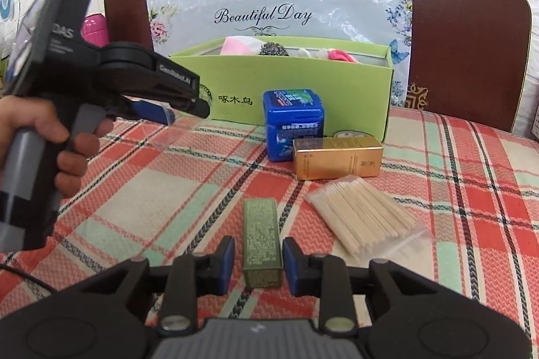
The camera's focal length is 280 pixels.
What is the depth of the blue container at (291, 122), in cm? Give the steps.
Actual size ≈ 5.5 cm
Edges: (265, 126), (324, 122)
Size in the image = √((324 − 265)² + (126 − 122)²) = 59 px
Depth = focal length × actual size / size in the image = 280 × 5.5 / 59 = 26.1 cm
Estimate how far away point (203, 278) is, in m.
0.091
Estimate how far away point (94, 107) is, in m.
0.165
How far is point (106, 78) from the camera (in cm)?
15.2
